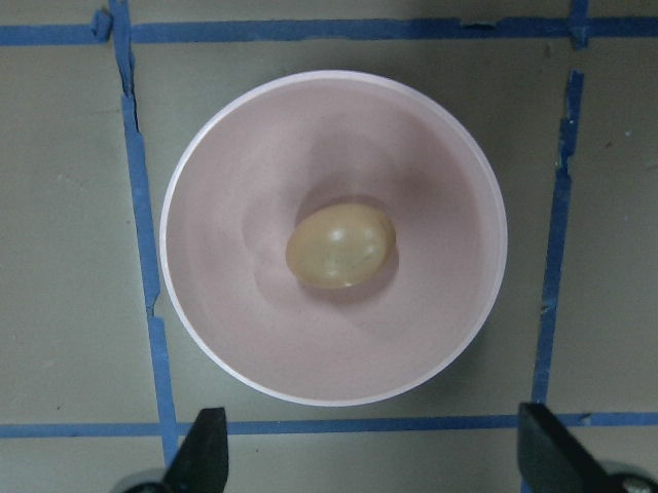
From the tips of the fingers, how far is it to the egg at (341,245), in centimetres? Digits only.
9.7
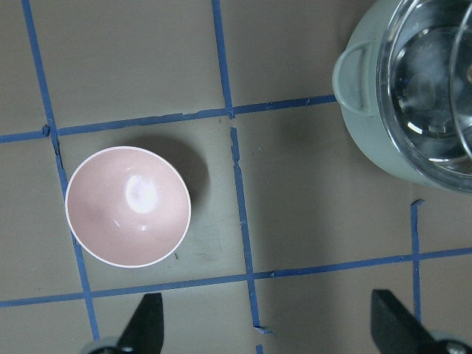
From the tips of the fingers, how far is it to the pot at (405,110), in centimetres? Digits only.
33.4
